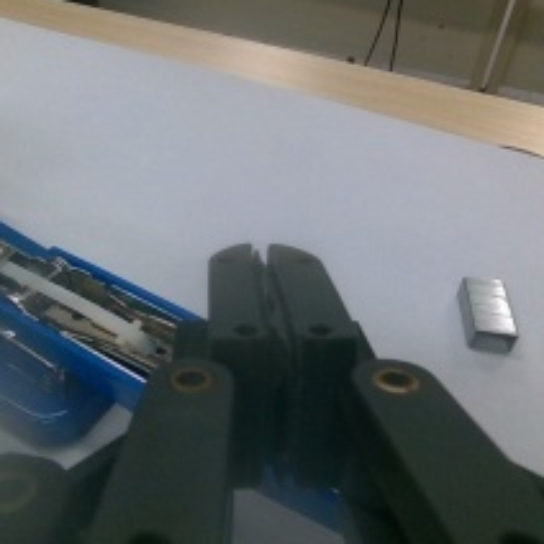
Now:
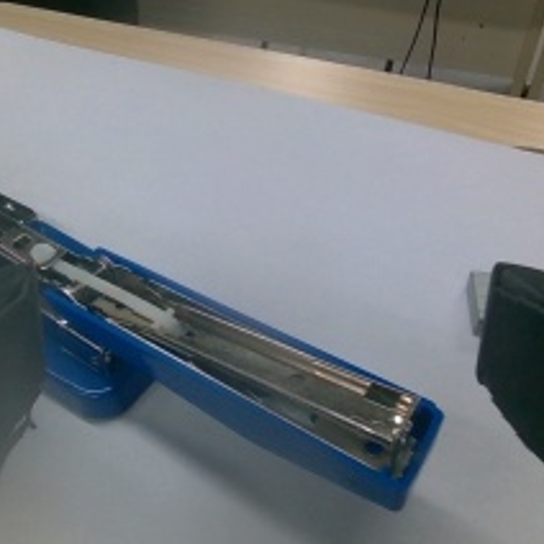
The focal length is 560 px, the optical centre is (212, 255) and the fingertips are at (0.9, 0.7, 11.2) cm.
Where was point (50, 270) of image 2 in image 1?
out of view
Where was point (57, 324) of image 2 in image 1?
[3, 336]
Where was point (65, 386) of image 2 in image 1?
[11, 408]
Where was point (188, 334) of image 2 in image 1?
[158, 351]
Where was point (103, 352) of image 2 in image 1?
[57, 370]
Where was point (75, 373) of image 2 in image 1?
[24, 394]
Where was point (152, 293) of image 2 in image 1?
[115, 301]
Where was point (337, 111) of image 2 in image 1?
[312, 102]
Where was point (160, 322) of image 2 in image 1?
[125, 336]
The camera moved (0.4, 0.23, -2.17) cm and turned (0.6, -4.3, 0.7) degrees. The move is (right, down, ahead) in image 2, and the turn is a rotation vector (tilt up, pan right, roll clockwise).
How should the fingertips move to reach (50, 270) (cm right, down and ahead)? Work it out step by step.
Same point in image 1: out of view, so can't triangulate
Depth by eye ≈ 17.6 cm
Right of the camera = (x − centre x) × depth ÷ focal length = (50 − 212) × 17.6 ÷ 560 = -5.1 cm
Down from the camera = (y − centre y) × depth ÷ focal length = (270 − 255) × 17.6 ÷ 560 = 0.5 cm
From the fingertips = (right, down, depth) − fingertips = (-5.1, 0.5, 17.6) − (0.9, 0.7, 11.2) = (-6.0, -0.2, 6.4) cm
Would the fingertips close on that exact spot? no
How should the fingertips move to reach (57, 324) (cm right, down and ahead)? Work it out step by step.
Same point in image 1: (3, 336)
Lens distortion: small
Without the rotation = (3, 336) rotated by (-0.6, 4.3, -0.7) degrees = (50, 342)
Parallax in y = 342 − 324 = 18 px
Pixels from centre = 342 − 255 = 87 px
Depth = (focal length × move down − pixels from centre × move ahead) ÷ parallax = (560 × 0.23 − 87 × (-2.17)) ÷ 18 = (128.8 − (-188.79)) ÷ 18 = 317.59 ÷ 18 = 17.6 cm
Right of the camera = (x − centre x) × depth ÷ focal length = (57 − 212) × 17.6 ÷ 560 = -4.9 cm
Down from the camera = (y − centre y) × depth ÷ focal length = (324 − 255) × 17.6 ÷ 560 = 2.2 cm
From the fingertips = (right, down, depth) − fingertips = (-4.9, 2.2, 17.6) − (0.9, 0.7, 11.2) = (-5.8, 1.5, 6.4) cm
Would the fingertips close on that exact spot? no
